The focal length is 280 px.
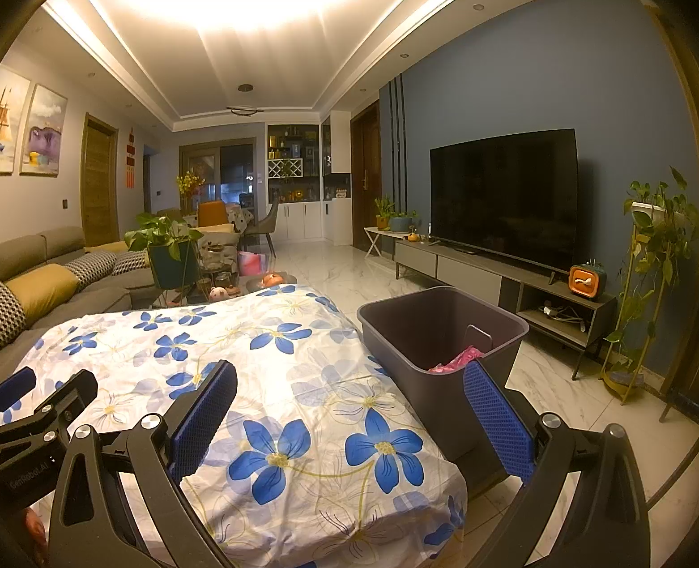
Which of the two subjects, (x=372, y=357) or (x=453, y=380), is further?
(x=372, y=357)

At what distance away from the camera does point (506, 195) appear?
157.8cm

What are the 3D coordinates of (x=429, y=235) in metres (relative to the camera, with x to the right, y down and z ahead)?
(0.765, -0.467, 2.545)

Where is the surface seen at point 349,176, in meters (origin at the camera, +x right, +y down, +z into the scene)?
(-0.004, -1.936, 4.726)

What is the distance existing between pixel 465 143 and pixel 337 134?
3.152 m

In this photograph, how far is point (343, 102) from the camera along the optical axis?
12.398 ft

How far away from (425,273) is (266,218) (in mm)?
2690

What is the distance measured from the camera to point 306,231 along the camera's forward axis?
5215 millimetres

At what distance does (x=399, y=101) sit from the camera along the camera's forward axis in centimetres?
281.5

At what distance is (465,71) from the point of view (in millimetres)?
1736

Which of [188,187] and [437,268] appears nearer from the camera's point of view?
[437,268]

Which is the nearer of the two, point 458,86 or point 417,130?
point 458,86

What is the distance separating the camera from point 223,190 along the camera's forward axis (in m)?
4.652

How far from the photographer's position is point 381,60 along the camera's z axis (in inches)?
92.75

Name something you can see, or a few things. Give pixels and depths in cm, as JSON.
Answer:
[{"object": "large dark TV", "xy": [503, 196], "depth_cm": 160.6}, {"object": "small orange box", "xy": [584, 281], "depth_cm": 96.5}]

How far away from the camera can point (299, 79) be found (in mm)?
3170

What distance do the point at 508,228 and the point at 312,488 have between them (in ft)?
6.156

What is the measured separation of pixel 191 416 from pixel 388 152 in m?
3.701
